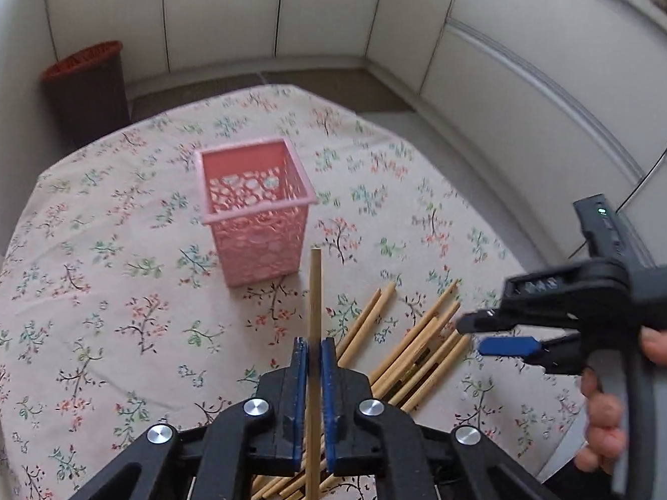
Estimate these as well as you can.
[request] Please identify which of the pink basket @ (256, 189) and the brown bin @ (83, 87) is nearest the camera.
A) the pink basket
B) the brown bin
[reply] A
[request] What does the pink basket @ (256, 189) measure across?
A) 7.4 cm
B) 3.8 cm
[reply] A
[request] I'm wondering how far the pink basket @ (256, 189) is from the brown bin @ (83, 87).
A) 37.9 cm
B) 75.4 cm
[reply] B
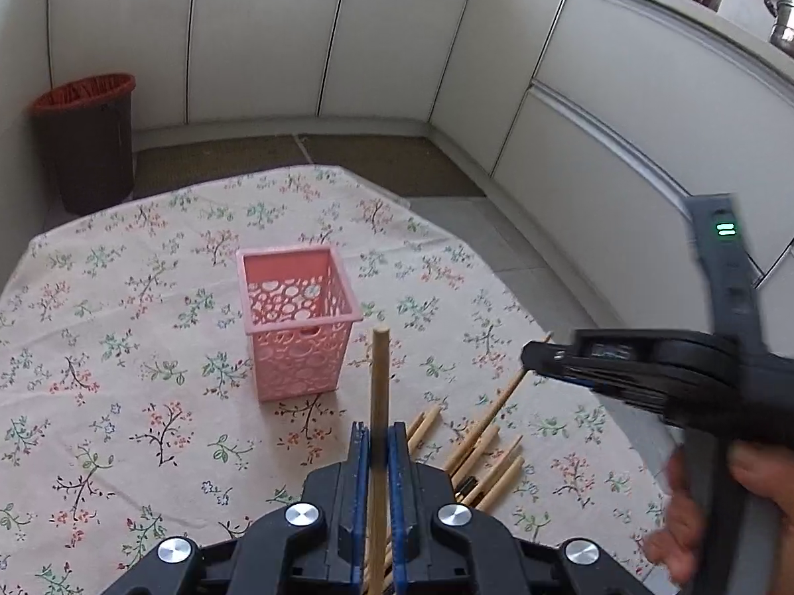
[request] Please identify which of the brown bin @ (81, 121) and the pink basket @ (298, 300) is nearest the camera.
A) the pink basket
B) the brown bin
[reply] A
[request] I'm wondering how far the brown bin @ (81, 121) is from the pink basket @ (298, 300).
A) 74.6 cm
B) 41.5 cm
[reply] A
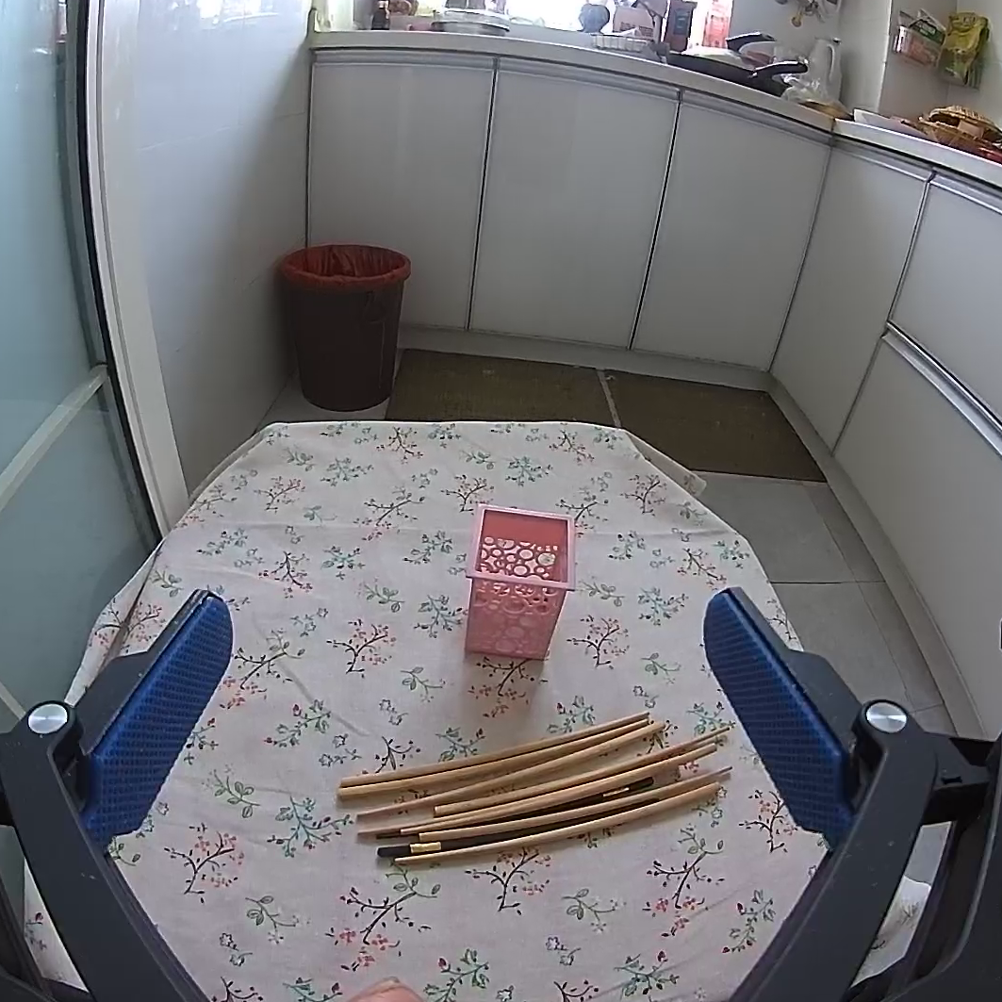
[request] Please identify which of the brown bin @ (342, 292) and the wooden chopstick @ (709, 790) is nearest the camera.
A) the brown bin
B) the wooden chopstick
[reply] B
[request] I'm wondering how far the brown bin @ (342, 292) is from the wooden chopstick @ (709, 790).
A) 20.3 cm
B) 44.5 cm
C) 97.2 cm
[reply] C
